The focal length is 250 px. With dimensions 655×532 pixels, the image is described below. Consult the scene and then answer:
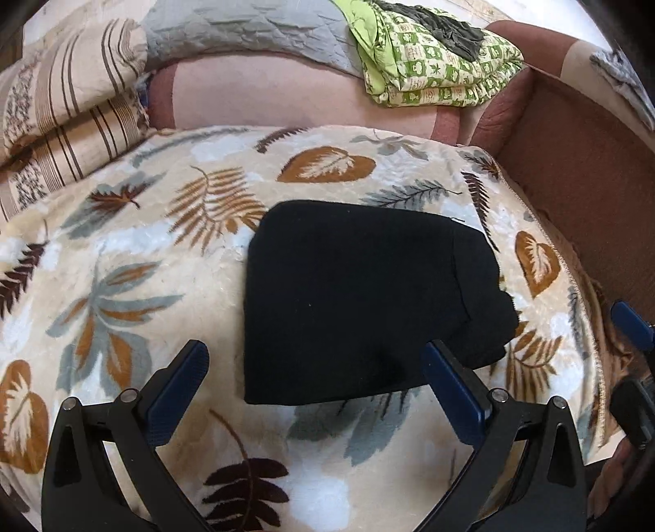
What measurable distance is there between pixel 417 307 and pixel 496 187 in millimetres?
432

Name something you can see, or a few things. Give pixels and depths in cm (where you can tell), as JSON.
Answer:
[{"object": "grey quilt", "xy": [245, 32]}, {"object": "striped bedding", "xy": [61, 119]}, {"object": "green patterned blanket", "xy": [433, 69], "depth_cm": 34.2}, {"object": "leaf-patterned blanket", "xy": [122, 286], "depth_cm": 17.6}]

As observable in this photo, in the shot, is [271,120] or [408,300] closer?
[408,300]

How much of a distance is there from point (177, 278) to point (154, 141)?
35.7cm

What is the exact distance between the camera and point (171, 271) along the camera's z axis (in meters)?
0.199

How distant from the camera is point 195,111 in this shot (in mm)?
443

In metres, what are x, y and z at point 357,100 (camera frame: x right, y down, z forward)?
(0.093, -0.364, 0.458)

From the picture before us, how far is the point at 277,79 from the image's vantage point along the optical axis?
42.5 centimetres

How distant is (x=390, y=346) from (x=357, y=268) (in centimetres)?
6.1

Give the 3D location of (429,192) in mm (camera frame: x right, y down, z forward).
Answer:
(162, -107, 320)

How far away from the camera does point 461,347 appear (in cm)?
14.8

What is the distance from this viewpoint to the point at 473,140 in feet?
1.718

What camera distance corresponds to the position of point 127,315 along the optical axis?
16.2 centimetres

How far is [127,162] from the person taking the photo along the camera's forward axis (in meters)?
0.309

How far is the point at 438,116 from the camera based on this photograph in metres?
0.480

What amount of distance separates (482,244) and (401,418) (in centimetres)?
16.8

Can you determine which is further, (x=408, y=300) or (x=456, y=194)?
(x=456, y=194)

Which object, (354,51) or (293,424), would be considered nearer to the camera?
(293,424)
